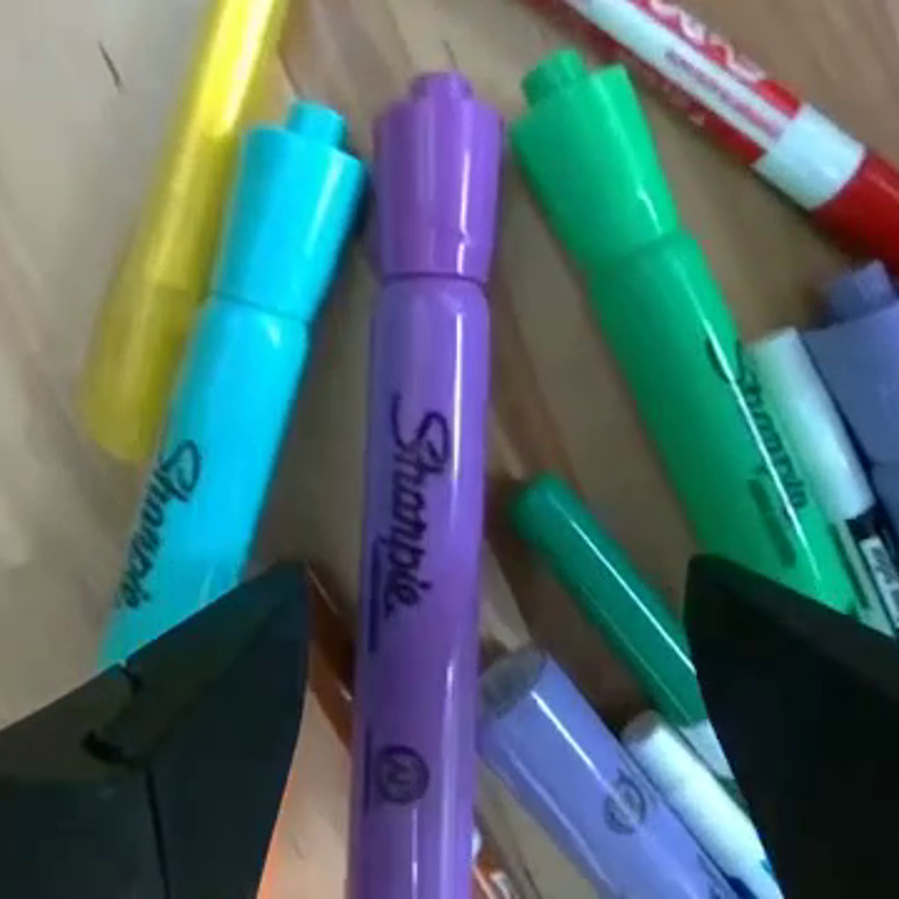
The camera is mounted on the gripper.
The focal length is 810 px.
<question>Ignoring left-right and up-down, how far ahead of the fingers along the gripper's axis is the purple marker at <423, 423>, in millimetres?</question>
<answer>5 millimetres.</answer>
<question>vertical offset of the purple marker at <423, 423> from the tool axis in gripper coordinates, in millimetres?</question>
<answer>Up by 22 millimetres.</answer>
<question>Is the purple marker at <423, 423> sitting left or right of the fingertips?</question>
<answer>Left.</answer>
